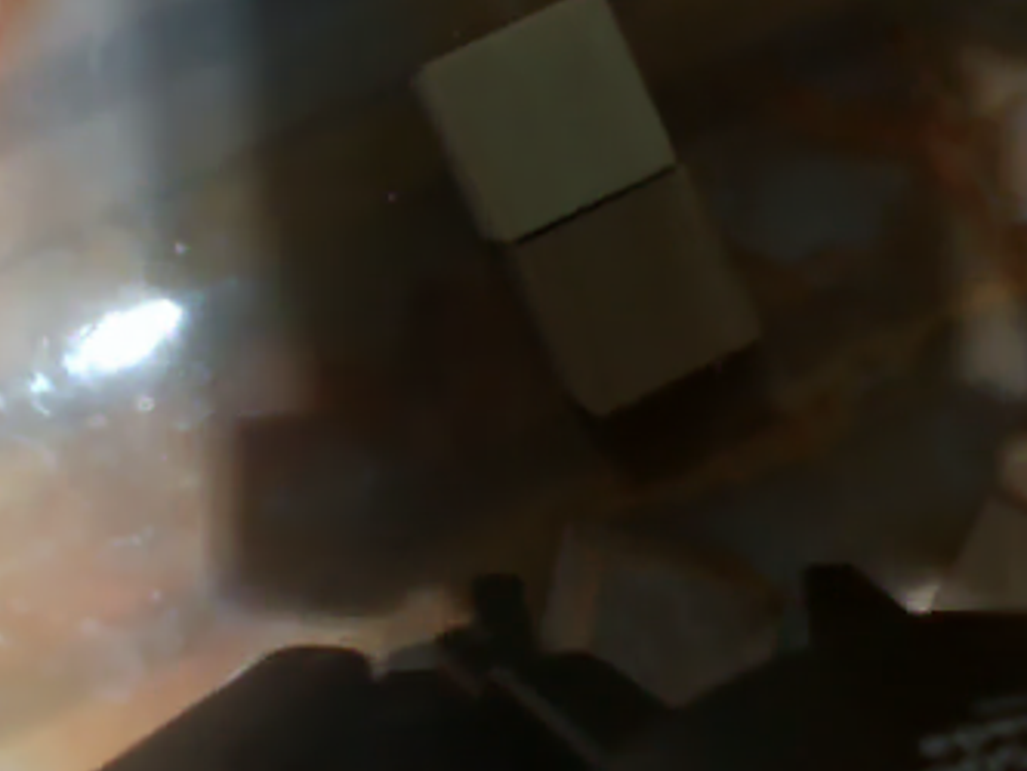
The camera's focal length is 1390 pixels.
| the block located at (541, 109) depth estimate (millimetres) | 210 |
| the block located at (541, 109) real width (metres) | 0.031 |
